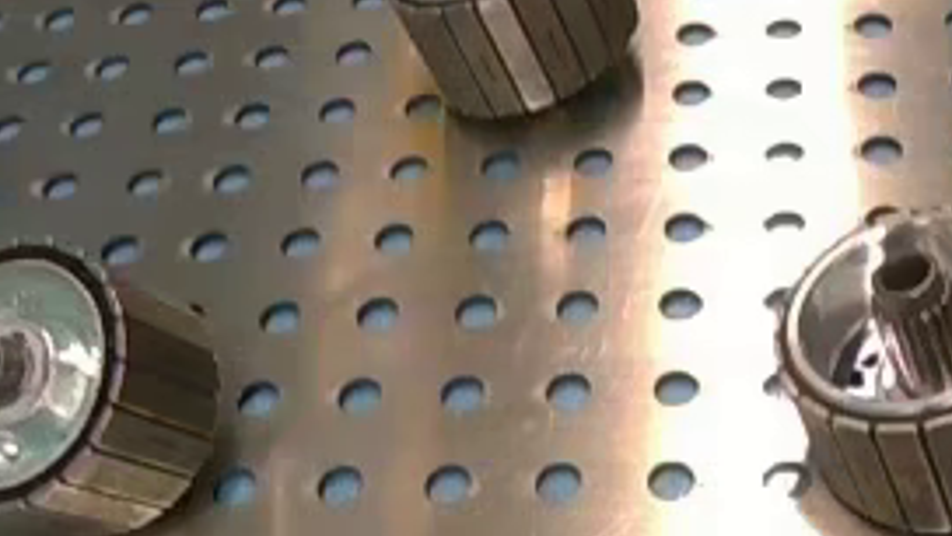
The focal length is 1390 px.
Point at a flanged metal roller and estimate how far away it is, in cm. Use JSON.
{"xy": [57, 387], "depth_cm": 18.5}
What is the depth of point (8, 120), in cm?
25.6
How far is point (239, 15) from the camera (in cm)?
26.2
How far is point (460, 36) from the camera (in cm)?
22.0
